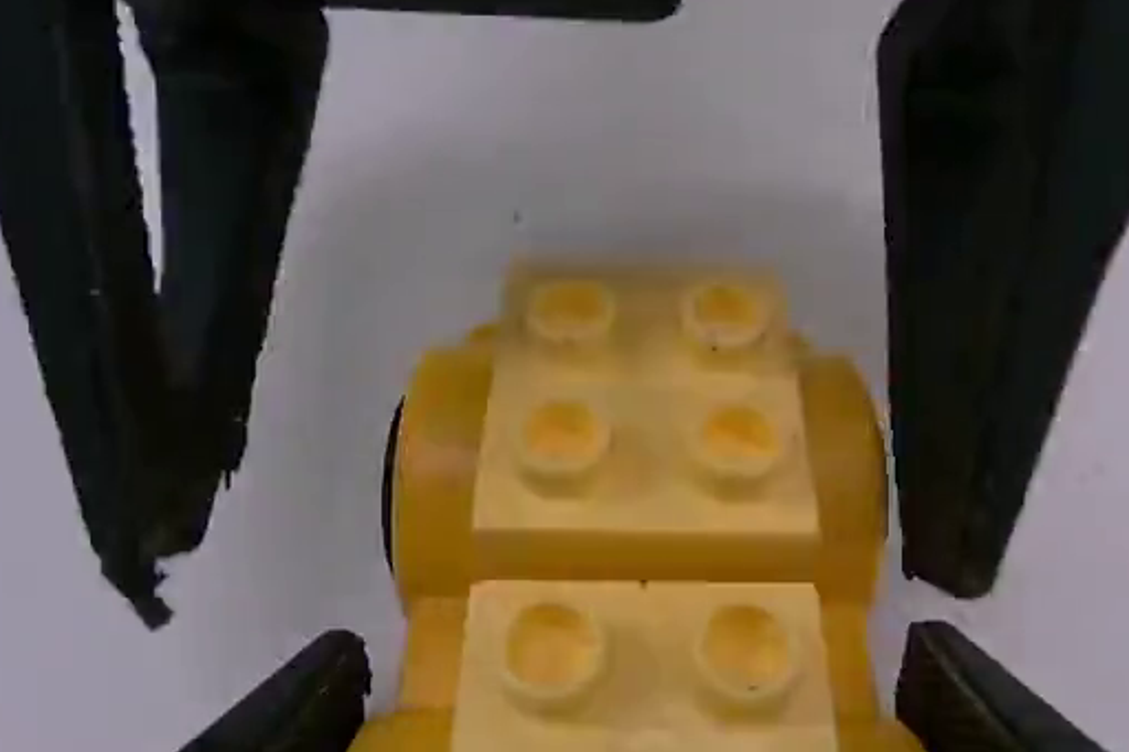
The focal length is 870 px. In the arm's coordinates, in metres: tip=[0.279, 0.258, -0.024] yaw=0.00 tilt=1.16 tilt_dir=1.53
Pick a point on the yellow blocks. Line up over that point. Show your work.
Yellow blocks: pixel (649, 717)
Going straight down, the gripper lands at: (646, 678)
Error right in the picture ~ -0.001 m
Error up in the picture ~ -0.011 m
Picture right, in the arm's axes = (cos(yaw), sin(yaw)) = (cos(0.00), sin(0.00)) = (1.000, 0.000)
Picture up, in the arm's axes = (-sin(yaw), cos(yaw)) = (0.000, 1.000)
Move = error right * picture right + error up * picture up = -0.001 * (1.000, 0.000) + (-0.011) * (0.000, 1.000) = (-0.001, -0.011) m
New position = tip + move = (0.279, 0.258) + (-0.001, -0.011) = (0.278, 0.247) m
Distance to move = sqrt((-0.001)**2 + (-0.011)**2) = 0.011 m
Lined up before moving (within 0.02 m)? 0.011 < 0.02, so yes
